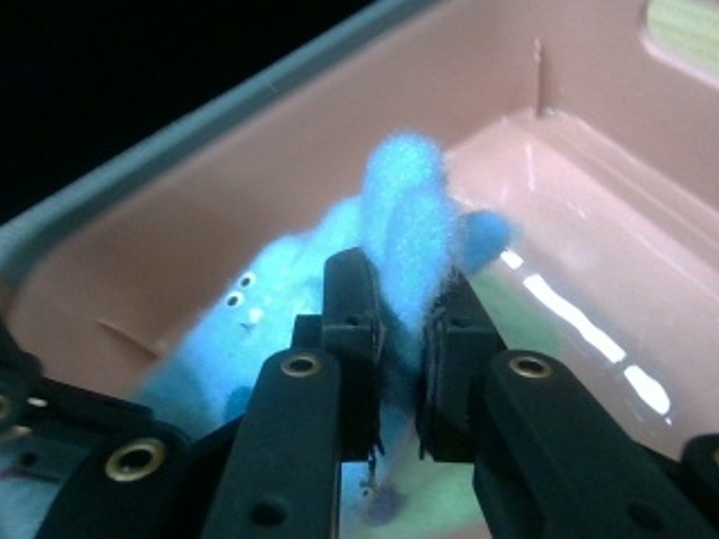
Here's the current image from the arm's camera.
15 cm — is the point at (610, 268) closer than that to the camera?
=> nope
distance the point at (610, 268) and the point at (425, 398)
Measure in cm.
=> 15.4 cm
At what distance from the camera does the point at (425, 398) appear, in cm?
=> 8.0 cm
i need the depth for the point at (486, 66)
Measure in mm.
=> 227 mm
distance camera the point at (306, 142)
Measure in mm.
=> 210 mm
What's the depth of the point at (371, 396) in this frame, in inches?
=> 3.1 in
